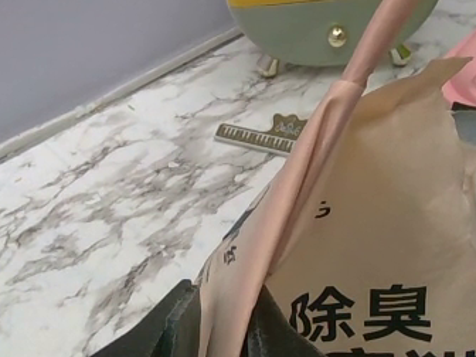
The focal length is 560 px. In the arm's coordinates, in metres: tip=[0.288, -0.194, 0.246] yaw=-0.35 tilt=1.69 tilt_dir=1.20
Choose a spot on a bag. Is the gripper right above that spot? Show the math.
Bag: pixel (398, 223)
Where the gripper would land: (217, 291)
Offset right in the image ≈ 0.054 m
Offset up in the image ≈ 0.027 m
Image right, in the arm's axes = (cos(yaw), sin(yaw)) = (cos(-0.35), sin(-0.35)) = (0.939, -0.343)
Image up, in the arm's axes = (-sin(yaw), cos(yaw)) = (0.343, 0.939)
Move = offset right · image right + offset up · image up = 0.054 · (0.939, -0.343) + 0.027 · (0.343, 0.939) = (0.060, 0.007) m
Target = tip + move = (0.288, -0.194) + (0.060, 0.007) = (0.348, -0.187) m
Length of the move = √(0.060² + 0.007²) = 0.060 m
Lined up (within 0.02 m)? 0.060 ≥ 0.02, so no
